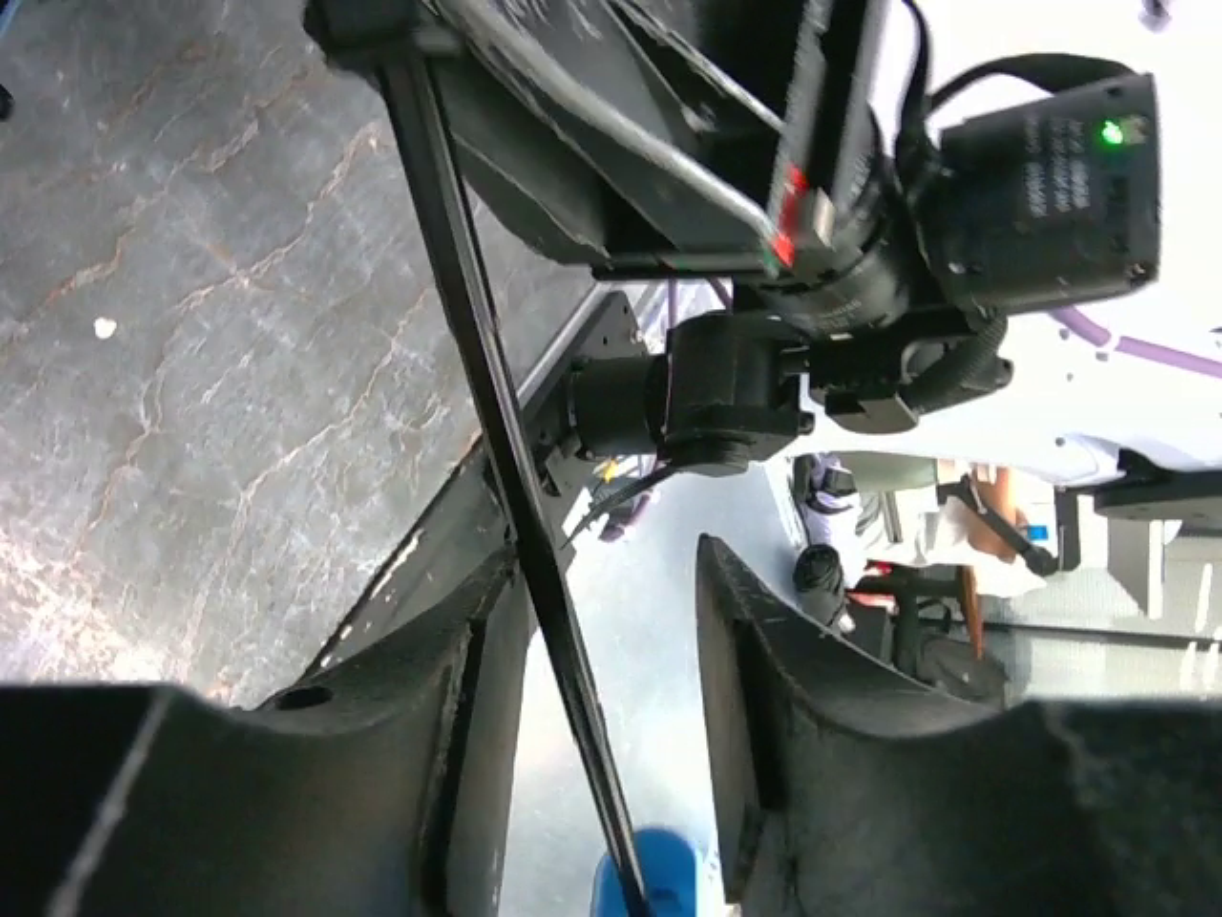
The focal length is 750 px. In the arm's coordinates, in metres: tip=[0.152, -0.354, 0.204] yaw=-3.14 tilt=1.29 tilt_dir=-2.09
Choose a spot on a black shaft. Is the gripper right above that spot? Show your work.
Black shaft: pixel (409, 90)
Going straight down, the gripper lands at: (110, 556)
Error right in the picture: about -0.063 m, after correcting for the viewing angle (in raw pixels, the point is right of the landing spot)
Error up in the picture: about 0.062 m
Picture right, in the arm's axes = (cos(yaw), sin(yaw)) = (cos(-3.14), sin(-3.14)) = (-1.000, -0.002)
Picture up, in the arm's axes = (-sin(yaw), cos(yaw)) = (0.002, -1.000)
Move = error right * picture right + error up * picture up = -0.063 * (-1.000, -0.002) + 0.062 * (0.002, -1.000) = (0.063, -0.062) m
Goal = tip + move = (0.152, -0.354) + (0.063, -0.062) = (0.215, -0.416) m
Distance to move = sqrt(0.063^2 + (-0.062)^2) = 0.088 m
Lined up (within 0.02 m)? 0.088 >= 0.02, so no
